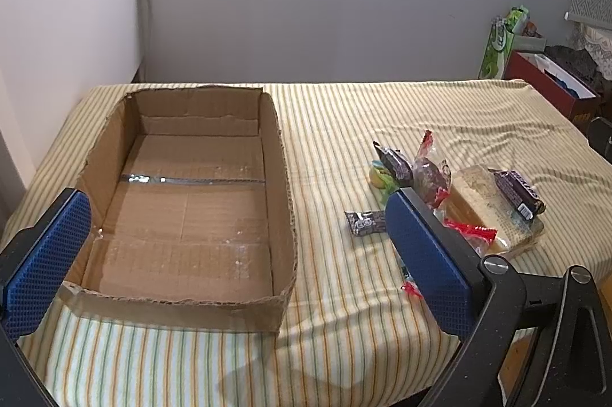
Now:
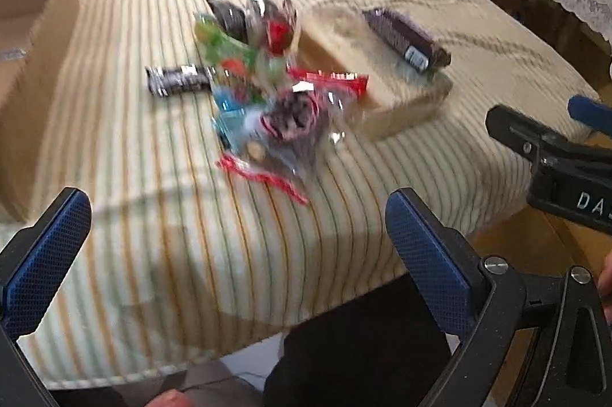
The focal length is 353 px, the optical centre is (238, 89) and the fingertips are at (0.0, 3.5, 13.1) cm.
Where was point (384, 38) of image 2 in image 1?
[505, 194]
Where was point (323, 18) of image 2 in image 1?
[464, 175]
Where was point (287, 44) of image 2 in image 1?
[443, 198]
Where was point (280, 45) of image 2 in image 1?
[440, 201]
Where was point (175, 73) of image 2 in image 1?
[367, 218]
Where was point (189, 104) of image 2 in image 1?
[377, 242]
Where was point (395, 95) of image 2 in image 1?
[510, 240]
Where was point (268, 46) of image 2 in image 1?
[433, 202]
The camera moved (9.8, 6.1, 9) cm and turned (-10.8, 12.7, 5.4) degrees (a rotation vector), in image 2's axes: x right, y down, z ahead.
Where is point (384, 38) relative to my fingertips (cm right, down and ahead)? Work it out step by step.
Same point in image 1: (505, 194)
Lens distortion: too large to triangulate
Depth by eye ≈ 23.5 cm
Right of the camera ≈ 10.4 cm
Down from the camera ≈ -3.6 cm
From the fingertips = (right, down, depth) - fingertips = (10.4, -3.6, 23.5) - (0.0, 3.5, 13.1) = (10.4, -7.1, 10.4) cm
If I closed now, would that point be between the fingertips? no
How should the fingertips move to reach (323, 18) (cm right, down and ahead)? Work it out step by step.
Same point in image 1: (464, 175)
Lens distortion: too large to triangulate
Depth by eye ≈ 25.3 cm
Right of the camera ≈ 6.3 cm
Down from the camera ≈ -5.3 cm
From the fingertips = (right, down, depth) - fingertips = (6.3, -5.3, 25.3) - (0.0, 3.5, 13.1) = (6.3, -8.8, 12.2) cm
If I closed now, would that point be between the fingertips? no
